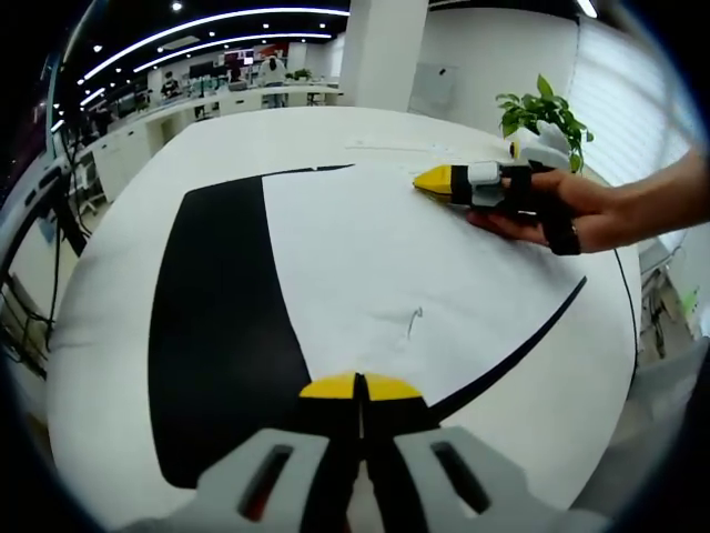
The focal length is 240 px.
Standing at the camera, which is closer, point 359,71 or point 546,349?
point 546,349

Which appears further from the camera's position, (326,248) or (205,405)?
(326,248)

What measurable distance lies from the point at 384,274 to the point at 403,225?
0.069 m

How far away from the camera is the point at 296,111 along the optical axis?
681 millimetres

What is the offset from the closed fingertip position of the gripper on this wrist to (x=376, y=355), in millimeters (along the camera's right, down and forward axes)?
(8, -6, 15)

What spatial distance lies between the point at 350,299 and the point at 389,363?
0.052 meters

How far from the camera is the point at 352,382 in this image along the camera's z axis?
0.321ft

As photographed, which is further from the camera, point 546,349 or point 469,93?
point 469,93

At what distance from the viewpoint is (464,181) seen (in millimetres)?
208

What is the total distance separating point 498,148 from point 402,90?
89.74 inches

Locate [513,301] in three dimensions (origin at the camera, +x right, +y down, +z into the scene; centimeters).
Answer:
(13.2, 3.0, 16.6)

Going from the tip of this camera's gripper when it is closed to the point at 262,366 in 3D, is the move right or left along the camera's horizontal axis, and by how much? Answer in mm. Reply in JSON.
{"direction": "left", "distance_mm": 59}

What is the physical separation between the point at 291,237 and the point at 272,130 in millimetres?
429

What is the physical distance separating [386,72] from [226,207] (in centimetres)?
288.2

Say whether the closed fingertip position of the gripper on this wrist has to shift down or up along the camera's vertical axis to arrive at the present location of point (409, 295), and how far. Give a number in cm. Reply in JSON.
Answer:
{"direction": "up", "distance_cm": 3.7}

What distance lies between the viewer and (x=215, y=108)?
3.760 meters

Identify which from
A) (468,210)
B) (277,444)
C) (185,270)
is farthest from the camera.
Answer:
(468,210)

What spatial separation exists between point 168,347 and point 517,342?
0.250m

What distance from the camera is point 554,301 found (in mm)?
168

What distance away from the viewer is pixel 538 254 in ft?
0.715

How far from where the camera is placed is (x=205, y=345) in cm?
12.0

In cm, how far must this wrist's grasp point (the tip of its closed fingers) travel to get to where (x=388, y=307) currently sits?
5.4

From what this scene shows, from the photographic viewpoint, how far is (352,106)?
229.1 centimetres

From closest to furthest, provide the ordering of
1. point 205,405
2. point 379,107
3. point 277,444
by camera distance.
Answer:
point 277,444, point 205,405, point 379,107

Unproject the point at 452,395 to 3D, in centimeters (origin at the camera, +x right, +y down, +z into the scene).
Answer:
(5.8, 7.9, 11.9)

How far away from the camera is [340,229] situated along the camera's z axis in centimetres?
21.0

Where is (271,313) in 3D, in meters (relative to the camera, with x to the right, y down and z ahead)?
(-0.057, 0.031, 0.146)
